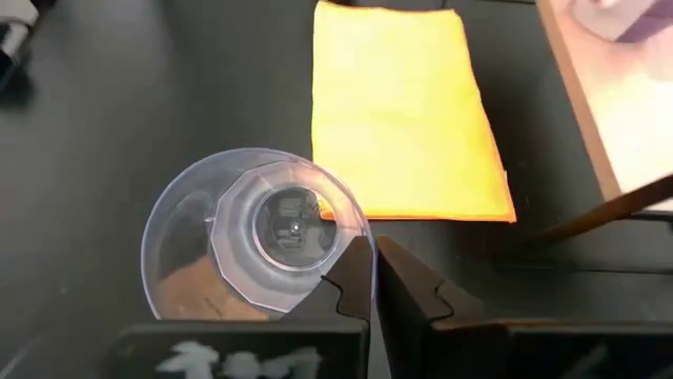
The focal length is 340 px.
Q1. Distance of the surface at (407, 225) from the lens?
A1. Roughly 32.4 centimetres.

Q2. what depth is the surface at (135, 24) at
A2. The surface at (135, 24) sits about 41.9 centimetres away.

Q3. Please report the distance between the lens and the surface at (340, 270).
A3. The depth is 8.0 centimetres.

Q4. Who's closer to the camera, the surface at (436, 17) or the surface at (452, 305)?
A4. The surface at (452, 305), I think.

